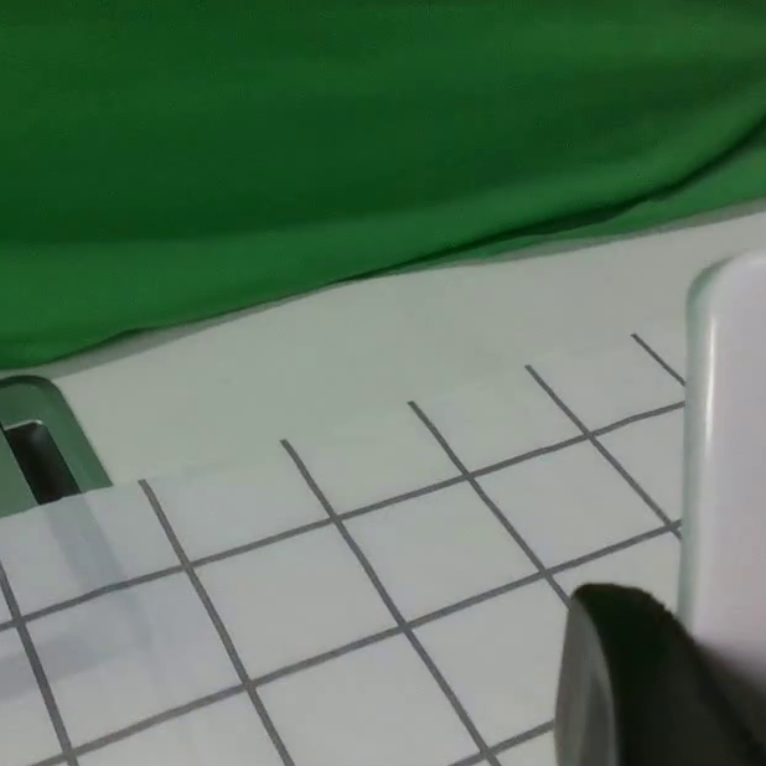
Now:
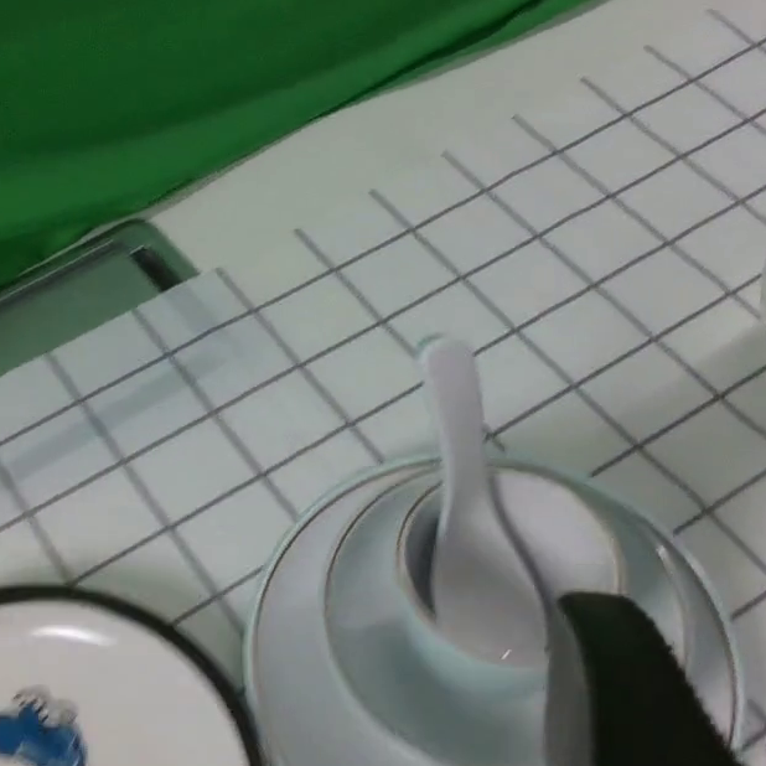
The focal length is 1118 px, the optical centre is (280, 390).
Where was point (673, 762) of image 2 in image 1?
on the gripper
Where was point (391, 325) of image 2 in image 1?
[419, 636]
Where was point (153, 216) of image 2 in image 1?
[61, 375]
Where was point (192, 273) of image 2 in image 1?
[100, 481]
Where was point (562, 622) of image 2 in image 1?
on the gripper
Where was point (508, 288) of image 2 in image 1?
hidden
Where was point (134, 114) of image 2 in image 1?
[59, 208]
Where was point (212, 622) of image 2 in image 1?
out of view
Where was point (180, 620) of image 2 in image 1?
out of view
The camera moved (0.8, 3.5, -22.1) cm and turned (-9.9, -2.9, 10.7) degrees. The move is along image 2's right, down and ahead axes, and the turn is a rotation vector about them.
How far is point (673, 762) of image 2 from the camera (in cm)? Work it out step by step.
Match in image 1: it moves with the camera, so can't triangulate
Depth by eye ≈ 8.6 cm
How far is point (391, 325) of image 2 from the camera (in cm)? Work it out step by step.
Match in image 1: (419, 636)
Lens distortion: small
With the camera's turn undone = (419, 636) rotated by (9.9, 2.9, -10.7) degrees = (498, 407)
Disparity in x = 498 − 391 = 107 px
Pixels from centre = 498 − 280 = 218 px
Depth = (focal length × move right − pixels from centre × move ahead) ÷ disparity = (1118 × 0.8 − 218 × (-22.1)) ÷ 107 = (894.4 − (-4817.8)) ÷ 107 = 5712.2 ÷ 107 = 53.4 cm
